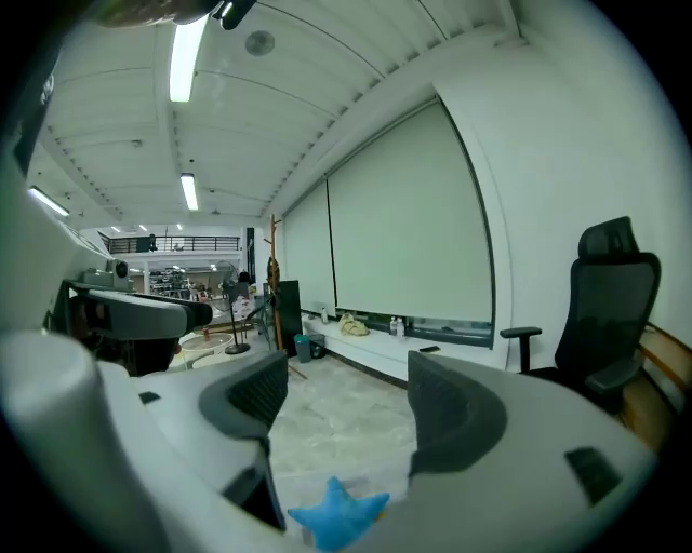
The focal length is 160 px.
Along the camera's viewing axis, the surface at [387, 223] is 1.48 m out.
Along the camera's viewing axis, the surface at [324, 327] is 2.08 m out.
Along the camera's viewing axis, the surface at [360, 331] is 1.63 m out.
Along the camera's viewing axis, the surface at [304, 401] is 1.15 m out.
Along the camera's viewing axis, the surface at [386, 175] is 1.44 m out.
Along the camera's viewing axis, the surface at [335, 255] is 2.11 m out.
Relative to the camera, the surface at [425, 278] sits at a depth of 1.24 m.
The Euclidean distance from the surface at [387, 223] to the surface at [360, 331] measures 1.11 m.
